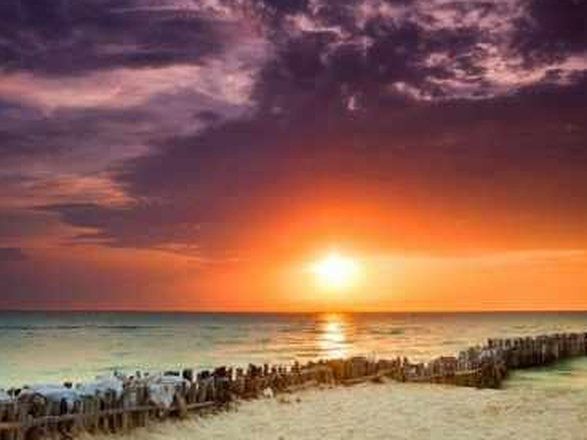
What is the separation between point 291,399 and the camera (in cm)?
1883

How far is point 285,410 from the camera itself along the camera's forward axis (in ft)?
56.7

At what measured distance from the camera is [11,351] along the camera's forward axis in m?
55.3

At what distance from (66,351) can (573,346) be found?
3748cm

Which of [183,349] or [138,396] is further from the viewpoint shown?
[183,349]

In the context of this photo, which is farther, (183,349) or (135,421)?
(183,349)

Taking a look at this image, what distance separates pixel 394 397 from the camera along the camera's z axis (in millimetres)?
19384

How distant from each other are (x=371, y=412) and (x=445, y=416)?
181 centimetres

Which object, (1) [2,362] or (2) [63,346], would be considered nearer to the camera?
(1) [2,362]

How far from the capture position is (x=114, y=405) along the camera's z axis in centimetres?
1468

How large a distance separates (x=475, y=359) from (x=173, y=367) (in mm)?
19504

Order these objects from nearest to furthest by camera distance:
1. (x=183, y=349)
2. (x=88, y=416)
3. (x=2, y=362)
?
(x=88, y=416) → (x=2, y=362) → (x=183, y=349)

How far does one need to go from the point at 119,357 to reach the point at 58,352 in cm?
676

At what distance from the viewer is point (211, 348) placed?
6057 centimetres

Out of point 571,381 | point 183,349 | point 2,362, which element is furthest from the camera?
point 183,349

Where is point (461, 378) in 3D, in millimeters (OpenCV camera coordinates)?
(6262, 5905, 25812)

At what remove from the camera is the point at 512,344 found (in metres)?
38.3

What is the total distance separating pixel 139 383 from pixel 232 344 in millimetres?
50023

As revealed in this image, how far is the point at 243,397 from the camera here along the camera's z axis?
18.3 meters

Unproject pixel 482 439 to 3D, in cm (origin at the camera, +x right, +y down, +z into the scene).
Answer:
(382, 444, 1400)

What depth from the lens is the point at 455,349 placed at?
5624 cm

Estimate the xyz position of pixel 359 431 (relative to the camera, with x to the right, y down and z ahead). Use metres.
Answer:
(1.40, 4.48, 14.86)

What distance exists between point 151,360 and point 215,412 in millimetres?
31593
